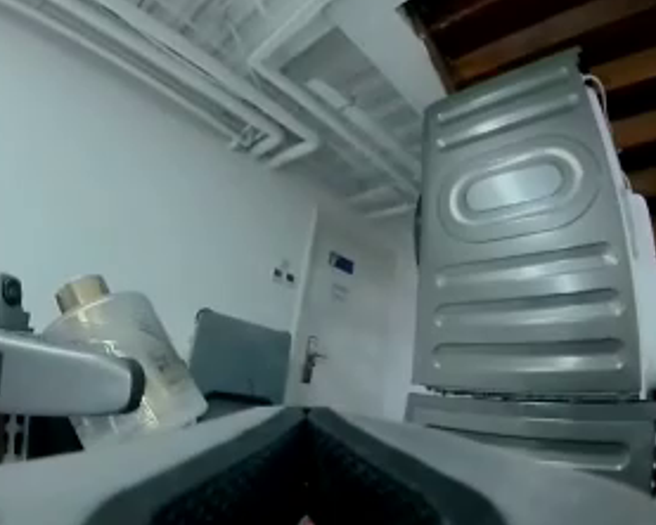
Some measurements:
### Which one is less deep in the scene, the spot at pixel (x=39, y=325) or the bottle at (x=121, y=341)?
the bottle at (x=121, y=341)

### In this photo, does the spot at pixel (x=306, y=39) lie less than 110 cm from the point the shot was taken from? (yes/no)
no

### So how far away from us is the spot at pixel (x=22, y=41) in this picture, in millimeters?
1373 mm

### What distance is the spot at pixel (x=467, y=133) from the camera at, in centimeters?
91.2 cm

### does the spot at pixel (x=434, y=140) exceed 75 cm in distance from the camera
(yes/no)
yes

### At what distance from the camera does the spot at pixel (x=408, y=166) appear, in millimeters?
2361 mm

